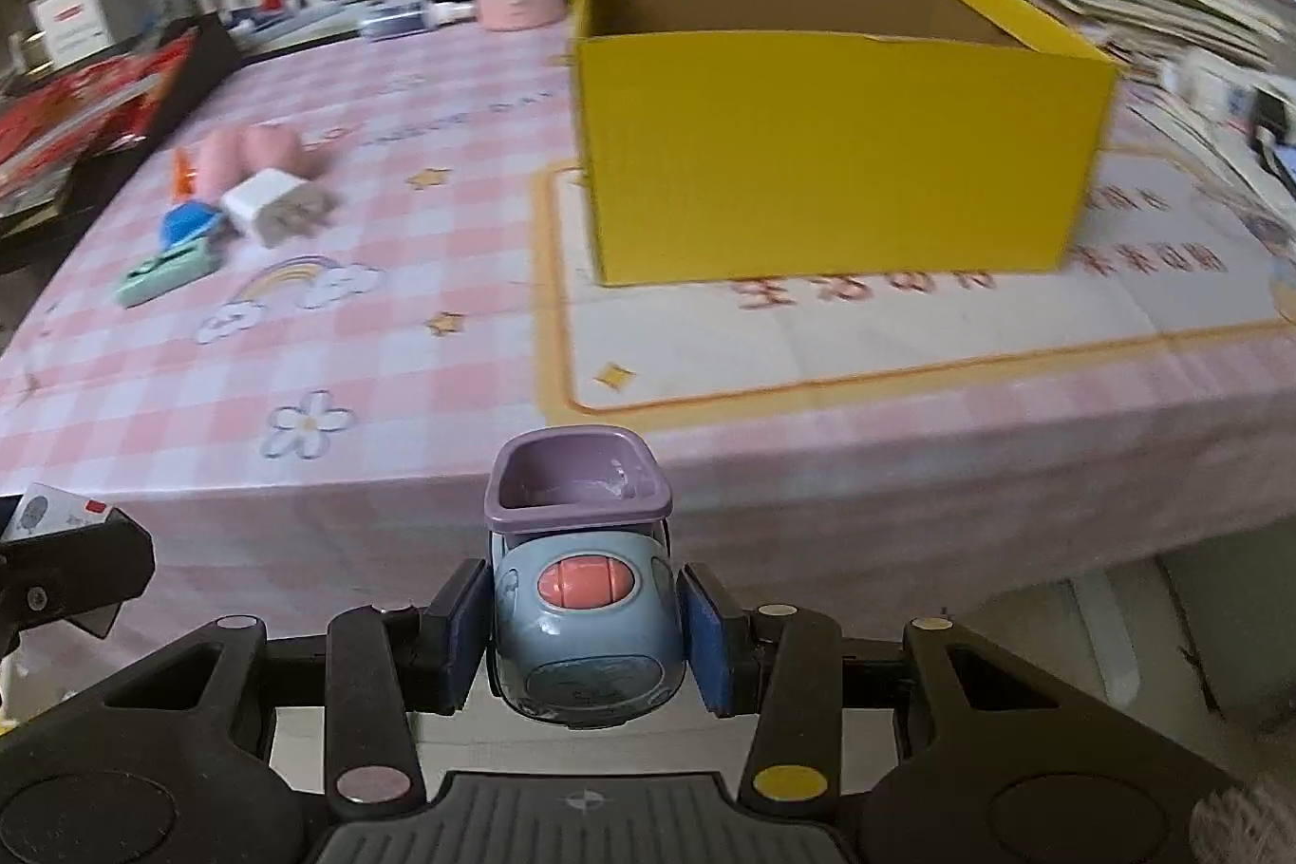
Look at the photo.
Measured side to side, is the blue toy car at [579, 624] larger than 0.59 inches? Yes
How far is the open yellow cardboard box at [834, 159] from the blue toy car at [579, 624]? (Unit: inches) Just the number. 9.0
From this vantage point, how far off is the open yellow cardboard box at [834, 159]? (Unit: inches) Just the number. 10.4
